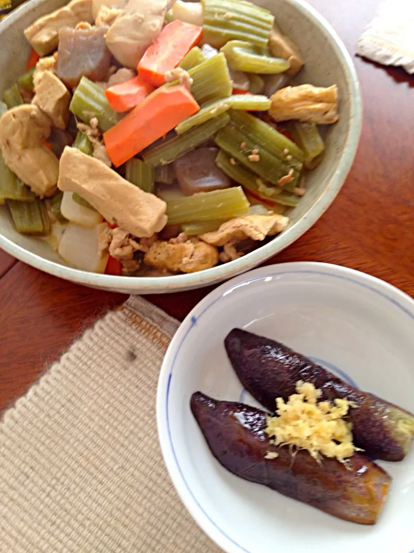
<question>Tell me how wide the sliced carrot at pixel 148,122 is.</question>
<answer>20 mm</answer>
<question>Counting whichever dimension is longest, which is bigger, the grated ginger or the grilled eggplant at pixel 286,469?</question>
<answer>the grilled eggplant</answer>
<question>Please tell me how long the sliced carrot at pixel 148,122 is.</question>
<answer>53 mm</answer>
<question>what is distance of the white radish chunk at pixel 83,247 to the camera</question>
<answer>376 mm</answer>
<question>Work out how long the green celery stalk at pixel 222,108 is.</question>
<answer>50 mm</answer>
